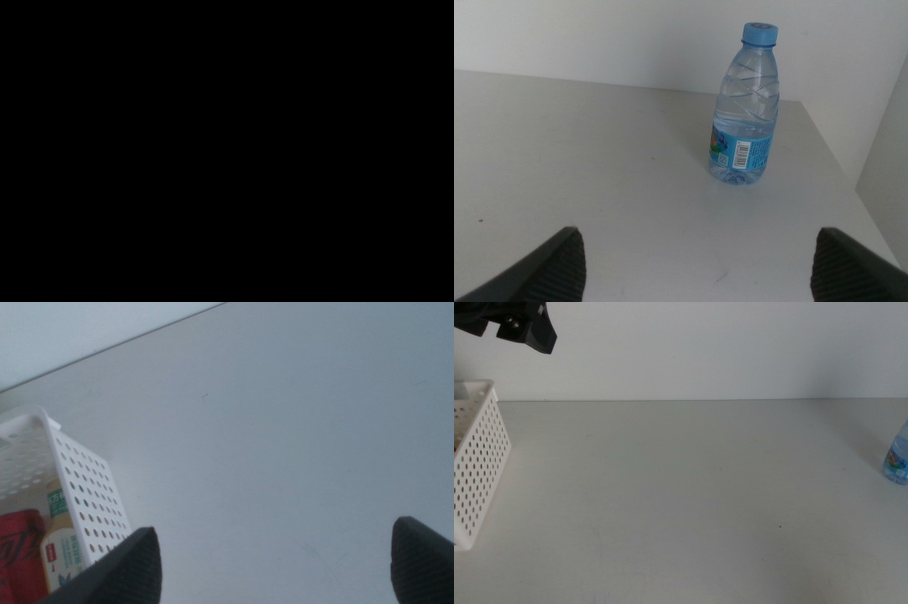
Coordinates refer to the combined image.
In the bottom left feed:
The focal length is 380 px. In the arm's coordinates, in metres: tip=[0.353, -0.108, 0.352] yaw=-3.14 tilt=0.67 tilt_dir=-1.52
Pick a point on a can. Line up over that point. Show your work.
Can: pixel (19, 559)
Where the gripper would land: (288, 566)
Offset right in the image ≈ -0.258 m
Offset up in the image ≈ 0.012 m
Image right, in the arm's axes = (cos(yaw), sin(yaw)) = (cos(-3.14), sin(-3.14)) = (-1.000, -0.002)
Image up, in the arm's axes = (-sin(yaw), cos(yaw)) = (0.002, -1.000)
Move = offset right × image right + offset up × image up = -0.258 × (-1.000, -0.002) + 0.012 × (0.002, -1.000) = (0.258, -0.011) m
New position = tip + move = (0.353, -0.108) + (0.258, -0.011) = (0.611, -0.119) m
Distance to move = √(0.258² + (-0.011)²) = 0.258 m
Already lined up (within 0.02 m)? 0.258 ≥ 0.02, so no
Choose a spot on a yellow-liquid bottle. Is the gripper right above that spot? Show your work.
Yellow-liquid bottle: pixel (61, 545)
Where the gripper would land: (288, 566)
Offset right in the image ≈ -0.223 m
Offset up in the image ≈ 0.025 m
Image right, in the arm's axes = (cos(yaw), sin(yaw)) = (cos(-3.14), sin(-3.14)) = (-1.000, -0.002)
Image up, in the arm's axes = (-sin(yaw), cos(yaw)) = (0.002, -1.000)
Move = offset right × image right + offset up × image up = -0.223 × (-1.000, -0.002) + 0.025 × (0.002, -1.000) = (0.223, -0.025) m
New position = tip + move = (0.353, -0.108) + (0.223, -0.025) = (0.576, -0.133) m
Distance to move = √(0.223² + (-0.025)²) = 0.224 m
Lined up (within 0.02 m)? 0.224 ≥ 0.02, so no
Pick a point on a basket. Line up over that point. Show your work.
Basket: pixel (91, 491)
Where the gripper would land: (288, 566)
Offset right in the image ≈ -0.179 m
Offset up in the image ≈ 0.071 m
Image right, in the arm's axes = (cos(yaw), sin(yaw)) = (cos(-3.14), sin(-3.14)) = (-1.000, -0.002)
Image up, in the arm's axes = (-sin(yaw), cos(yaw)) = (0.002, -1.000)
Move = offset right × image right + offset up × image up = -0.179 × (-1.000, -0.002) + 0.071 × (0.002, -1.000) = (0.179, -0.071) m
New position = tip + move = (0.353, -0.108) + (0.179, -0.071) = (0.532, -0.179) m
Distance to move = √(0.179² + (-0.071)²) = 0.193 m
Already lined up (within 0.02 m)? 0.193 ≥ 0.02, so no
